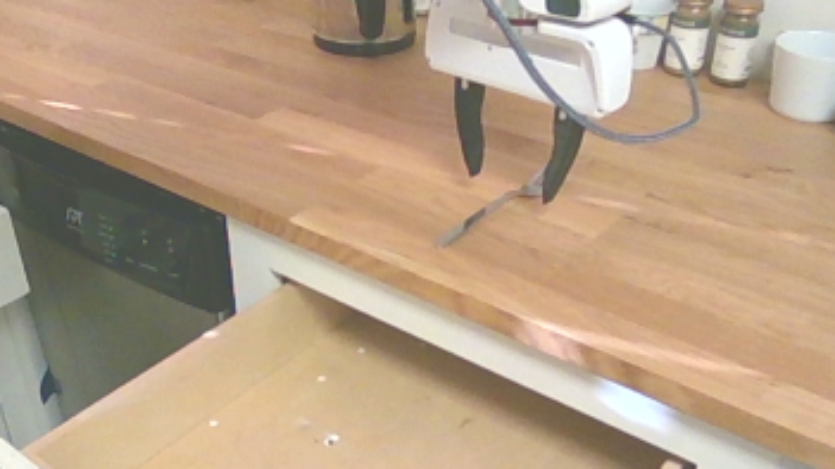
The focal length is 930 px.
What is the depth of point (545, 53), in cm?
77.2
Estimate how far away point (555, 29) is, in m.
0.741
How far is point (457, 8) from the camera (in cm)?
81.9
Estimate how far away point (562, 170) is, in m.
0.821
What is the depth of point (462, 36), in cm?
82.7
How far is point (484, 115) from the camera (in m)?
0.869
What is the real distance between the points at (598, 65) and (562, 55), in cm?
4.0
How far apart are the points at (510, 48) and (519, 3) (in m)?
0.057
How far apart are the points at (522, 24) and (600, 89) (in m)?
0.085
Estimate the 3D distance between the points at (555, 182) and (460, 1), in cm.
17.9
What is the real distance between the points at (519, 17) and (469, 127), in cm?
13.3
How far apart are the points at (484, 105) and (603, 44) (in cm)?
16.2
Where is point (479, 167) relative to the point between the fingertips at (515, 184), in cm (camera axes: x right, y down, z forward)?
-3.1, -1.8, 2.0
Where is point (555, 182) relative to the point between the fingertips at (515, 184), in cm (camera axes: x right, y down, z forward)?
2.7, 0.2, -4.9
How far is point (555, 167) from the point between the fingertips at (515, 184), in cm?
6.3
